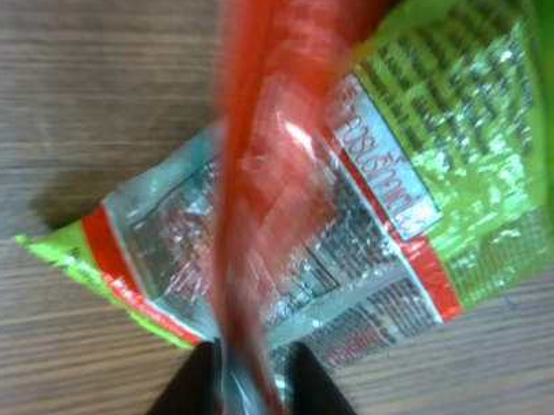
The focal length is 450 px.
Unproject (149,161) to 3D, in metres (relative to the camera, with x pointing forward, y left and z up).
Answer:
(0.136, 0.040, 0.014)

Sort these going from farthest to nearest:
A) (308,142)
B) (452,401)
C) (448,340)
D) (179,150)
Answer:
(452,401) > (448,340) > (179,150) > (308,142)

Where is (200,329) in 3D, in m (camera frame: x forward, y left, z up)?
(0.136, 0.024, -0.037)

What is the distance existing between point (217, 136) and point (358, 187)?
0.043 metres

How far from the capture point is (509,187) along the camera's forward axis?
131mm

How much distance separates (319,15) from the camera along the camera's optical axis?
0.361ft

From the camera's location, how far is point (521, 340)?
0.262m

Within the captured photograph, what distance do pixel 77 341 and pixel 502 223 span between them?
15.5cm

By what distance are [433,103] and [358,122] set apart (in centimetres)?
2.0

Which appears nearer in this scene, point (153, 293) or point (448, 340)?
point (153, 293)

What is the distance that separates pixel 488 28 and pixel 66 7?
106 millimetres

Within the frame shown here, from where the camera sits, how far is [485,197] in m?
0.130

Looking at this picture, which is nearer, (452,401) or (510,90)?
(510,90)

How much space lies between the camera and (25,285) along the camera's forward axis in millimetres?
148

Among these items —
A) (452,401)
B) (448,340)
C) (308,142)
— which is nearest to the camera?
(308,142)

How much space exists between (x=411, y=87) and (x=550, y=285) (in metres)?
0.180

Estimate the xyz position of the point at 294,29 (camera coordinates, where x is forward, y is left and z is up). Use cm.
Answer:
(11.0, -0.4, 4.4)

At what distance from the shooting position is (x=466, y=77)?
0.376 ft

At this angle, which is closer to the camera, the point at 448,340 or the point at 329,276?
the point at 329,276

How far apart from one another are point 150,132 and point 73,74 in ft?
0.086

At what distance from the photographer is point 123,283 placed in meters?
0.129

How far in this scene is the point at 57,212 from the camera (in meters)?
0.136

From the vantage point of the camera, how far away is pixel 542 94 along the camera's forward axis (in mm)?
123
